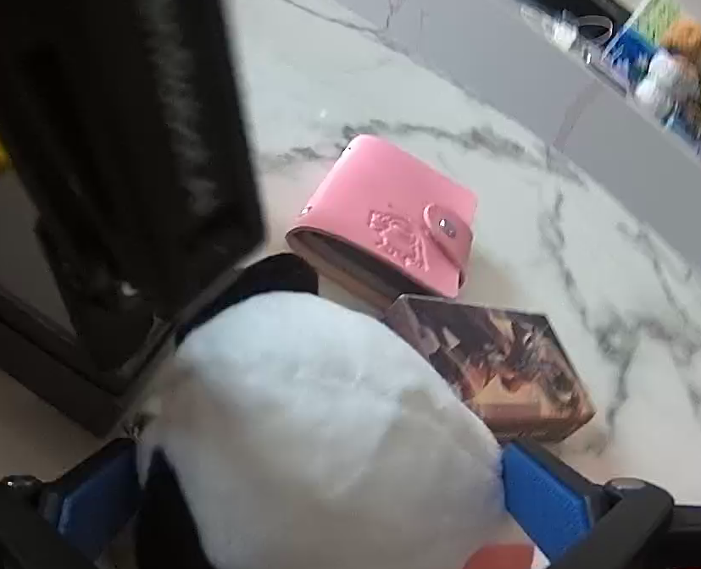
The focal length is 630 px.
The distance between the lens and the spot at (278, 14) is 44 centimeters.
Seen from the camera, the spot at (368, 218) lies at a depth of 27 centimeters.
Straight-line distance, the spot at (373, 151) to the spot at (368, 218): 6 centimeters.
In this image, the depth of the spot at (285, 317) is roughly 12 centimeters.
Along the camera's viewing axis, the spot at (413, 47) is 162 centimeters out.
